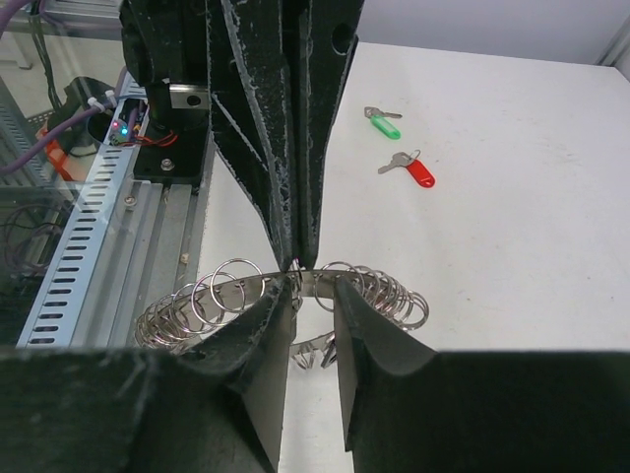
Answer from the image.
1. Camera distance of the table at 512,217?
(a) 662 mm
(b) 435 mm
b
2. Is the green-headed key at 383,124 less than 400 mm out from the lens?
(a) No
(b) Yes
a
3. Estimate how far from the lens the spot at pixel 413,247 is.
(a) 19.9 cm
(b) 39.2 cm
b
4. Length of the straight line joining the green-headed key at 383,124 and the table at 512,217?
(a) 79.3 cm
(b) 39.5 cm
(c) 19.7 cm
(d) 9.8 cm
c
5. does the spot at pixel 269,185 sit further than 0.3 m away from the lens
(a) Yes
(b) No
b
